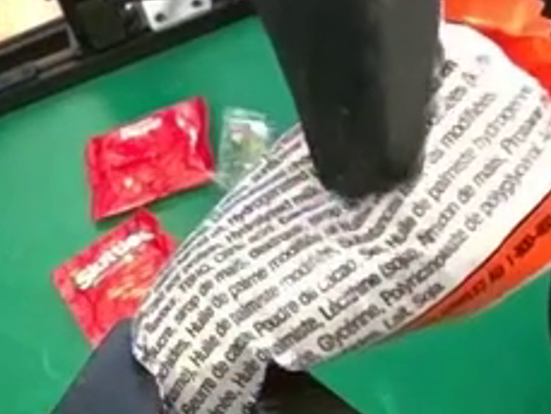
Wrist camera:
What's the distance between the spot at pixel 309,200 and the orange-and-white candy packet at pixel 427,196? Approximately 1.2 centimeters
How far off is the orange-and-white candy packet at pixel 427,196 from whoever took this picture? Approximately 8.2 centimeters
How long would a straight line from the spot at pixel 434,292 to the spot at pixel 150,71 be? Approximately 55.4 centimeters
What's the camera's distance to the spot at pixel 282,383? Approximately 8.5 centimeters
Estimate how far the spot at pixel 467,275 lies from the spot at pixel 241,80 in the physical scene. Approximately 51.3 centimeters
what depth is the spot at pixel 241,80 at Approximately 58.4 centimeters
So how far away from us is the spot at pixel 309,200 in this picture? Approximately 8.7 centimeters
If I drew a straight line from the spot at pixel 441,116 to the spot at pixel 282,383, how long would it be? Approximately 3.2 centimeters
